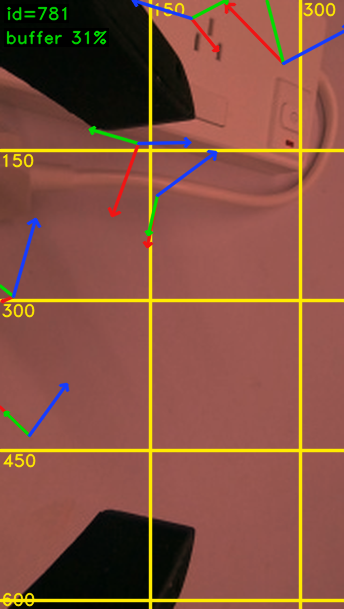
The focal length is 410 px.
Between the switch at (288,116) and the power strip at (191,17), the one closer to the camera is the power strip.
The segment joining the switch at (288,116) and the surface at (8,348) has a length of 18.4 cm.
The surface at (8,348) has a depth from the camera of 18.5 cm.
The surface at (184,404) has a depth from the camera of 24.0 cm.
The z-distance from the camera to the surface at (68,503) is 21.2 cm.
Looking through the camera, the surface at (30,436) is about 19.7 cm away.
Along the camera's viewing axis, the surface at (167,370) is 23.0 cm out.
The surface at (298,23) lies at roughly 20.7 cm from the camera.
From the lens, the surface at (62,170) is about 16.0 cm away.
